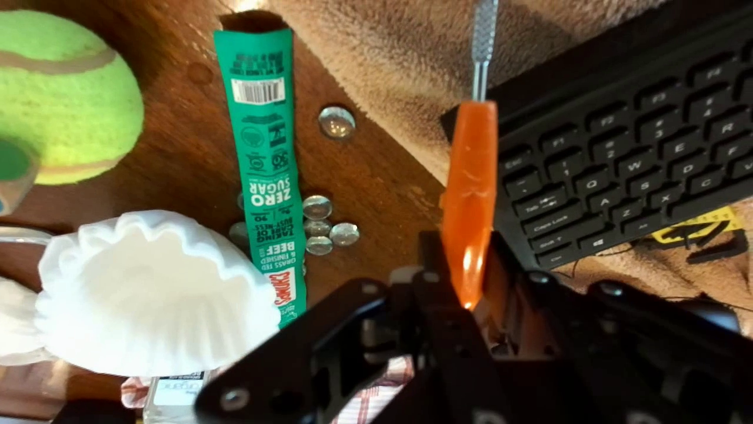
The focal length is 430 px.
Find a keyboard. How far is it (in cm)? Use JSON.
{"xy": [612, 158], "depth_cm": 18.8}
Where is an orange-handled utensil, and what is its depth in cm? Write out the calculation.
Pixel: (475, 148)
Endpoints: (450, 150), (497, 156)
Apparent size = √((497 − 450)² + (156 − 150)²) = 47 px
Physical size ≈ 1.6 cm
Distance from the camera = focal length × physical size ÷ apparent size = 430 × 1.6 ÷ 47 = 14.6 cm
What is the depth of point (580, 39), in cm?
16.7
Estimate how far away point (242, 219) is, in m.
0.273
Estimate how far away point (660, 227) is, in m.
0.241
